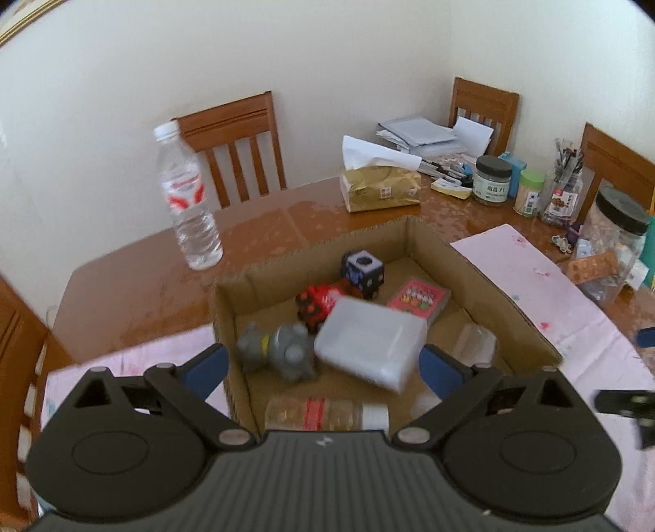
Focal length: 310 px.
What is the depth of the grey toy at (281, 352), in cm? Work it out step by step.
Physical span ≈ 6.8 cm
Edge pixels: (238, 352), (313, 352)
Span in pixels = 313 - 238 = 75 px
Depth = focal length * physical span / span in pixels = 310 * 6.8 / 75 = 28.1 cm
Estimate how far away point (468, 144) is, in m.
1.144
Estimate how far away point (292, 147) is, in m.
1.182
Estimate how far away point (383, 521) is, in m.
0.036
